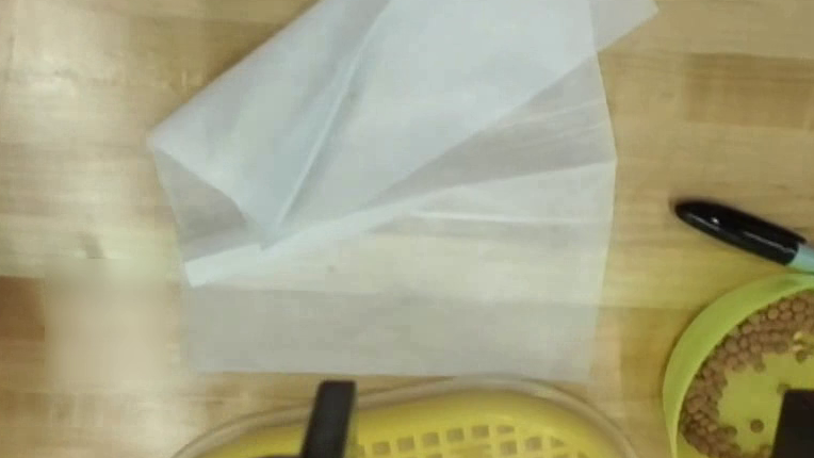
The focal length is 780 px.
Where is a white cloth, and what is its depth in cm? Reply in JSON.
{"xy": [406, 164], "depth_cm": 31.6}
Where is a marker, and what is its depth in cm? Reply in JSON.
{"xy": [747, 231], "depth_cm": 32.2}
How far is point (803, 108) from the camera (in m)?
0.317
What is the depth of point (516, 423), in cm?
34.1
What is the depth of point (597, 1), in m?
0.299
